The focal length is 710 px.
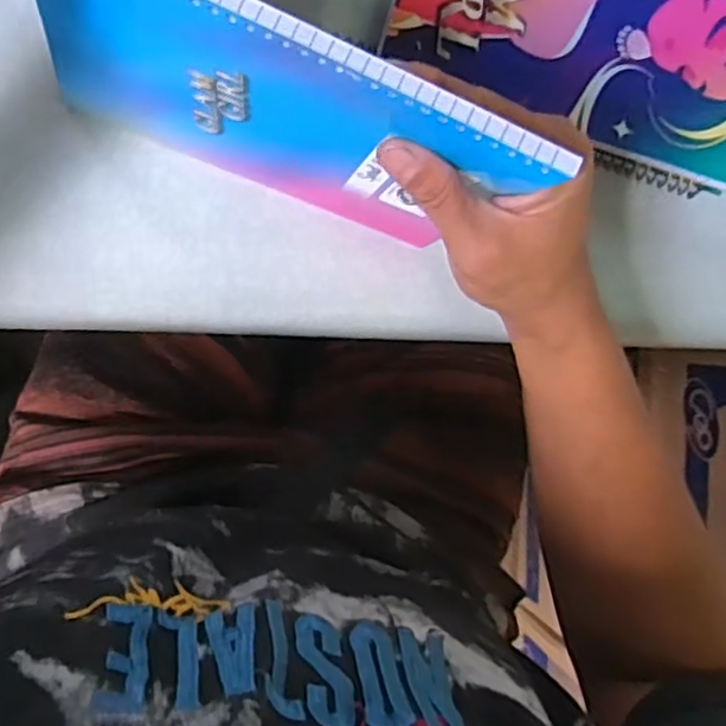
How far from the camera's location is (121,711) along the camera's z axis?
0.704 feet

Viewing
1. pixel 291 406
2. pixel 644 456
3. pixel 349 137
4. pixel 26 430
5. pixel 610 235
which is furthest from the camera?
pixel 291 406

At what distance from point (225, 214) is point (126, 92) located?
0.08 metres

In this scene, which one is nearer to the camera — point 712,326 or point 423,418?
point 712,326

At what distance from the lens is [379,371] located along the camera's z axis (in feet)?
1.80

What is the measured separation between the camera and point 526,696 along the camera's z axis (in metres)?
0.29

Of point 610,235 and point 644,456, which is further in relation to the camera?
point 610,235

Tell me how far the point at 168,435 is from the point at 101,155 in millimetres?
188

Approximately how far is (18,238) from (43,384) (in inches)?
6.54

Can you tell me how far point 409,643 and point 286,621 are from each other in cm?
5.0

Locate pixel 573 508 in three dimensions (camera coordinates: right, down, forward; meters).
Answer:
(0.091, 0.065, 0.349)

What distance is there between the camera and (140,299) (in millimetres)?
348

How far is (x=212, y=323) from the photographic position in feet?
1.18

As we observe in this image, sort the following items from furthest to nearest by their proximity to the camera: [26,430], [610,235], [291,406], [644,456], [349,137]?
[291,406] → [26,430] → [610,235] → [644,456] → [349,137]

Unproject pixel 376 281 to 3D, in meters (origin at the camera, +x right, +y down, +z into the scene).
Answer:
(0.003, -0.044, 0.379)

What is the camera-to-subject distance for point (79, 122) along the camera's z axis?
0.34 metres

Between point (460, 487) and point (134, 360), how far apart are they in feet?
0.79

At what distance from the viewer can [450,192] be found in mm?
271

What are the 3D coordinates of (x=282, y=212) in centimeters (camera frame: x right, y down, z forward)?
(-4.4, -7.8, 36.0)

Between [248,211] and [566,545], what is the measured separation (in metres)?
0.22

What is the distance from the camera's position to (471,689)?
0.909 ft

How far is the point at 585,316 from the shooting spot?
31.3 cm
